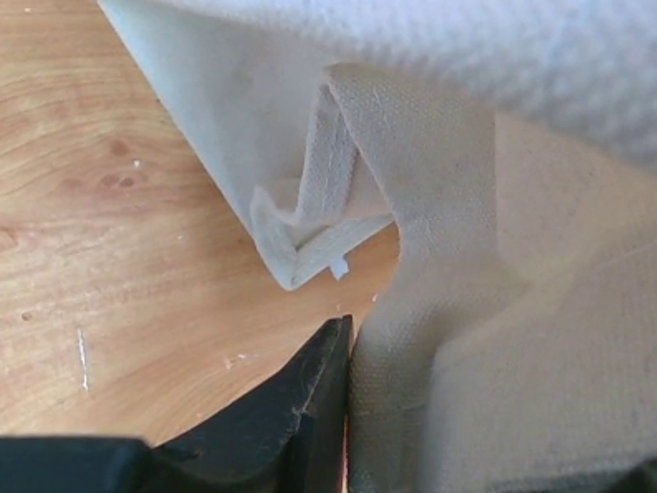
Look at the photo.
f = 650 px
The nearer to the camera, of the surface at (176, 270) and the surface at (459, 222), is the surface at (459, 222).
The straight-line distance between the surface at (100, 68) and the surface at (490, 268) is 0.172 m.
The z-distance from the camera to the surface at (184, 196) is 0.231 m.
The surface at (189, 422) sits 0.241 m from the camera.
